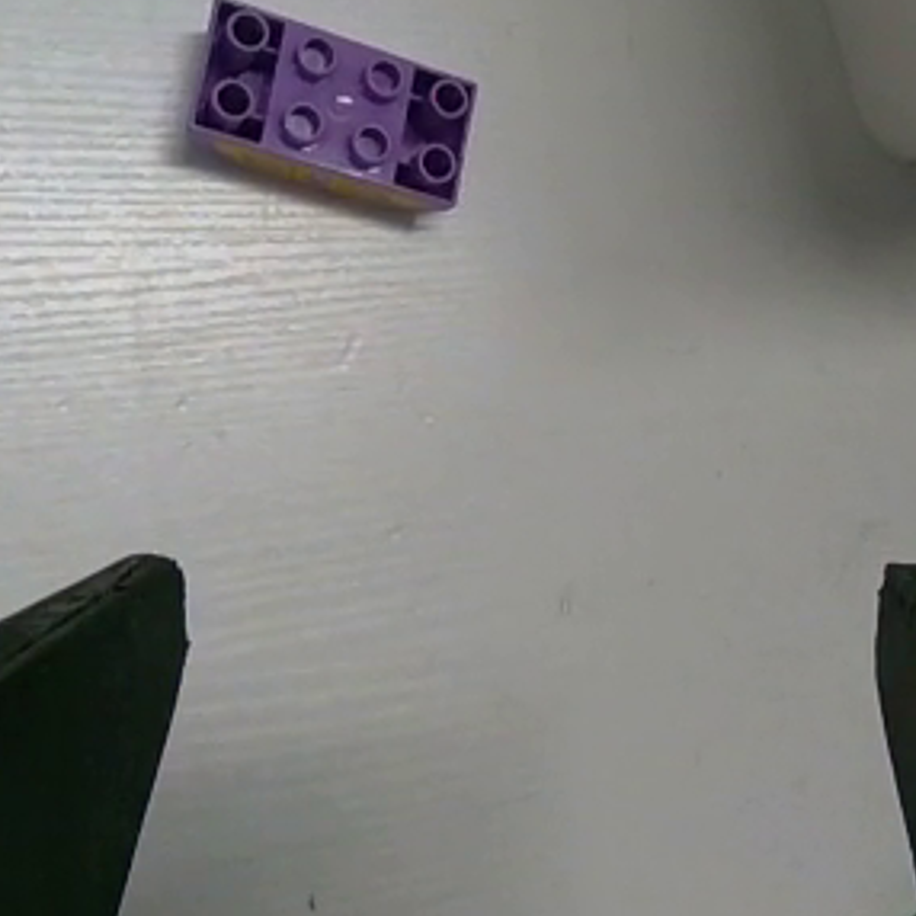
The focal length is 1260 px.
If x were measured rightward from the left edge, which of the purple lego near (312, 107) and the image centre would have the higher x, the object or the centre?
the centre
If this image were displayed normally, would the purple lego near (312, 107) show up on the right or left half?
left
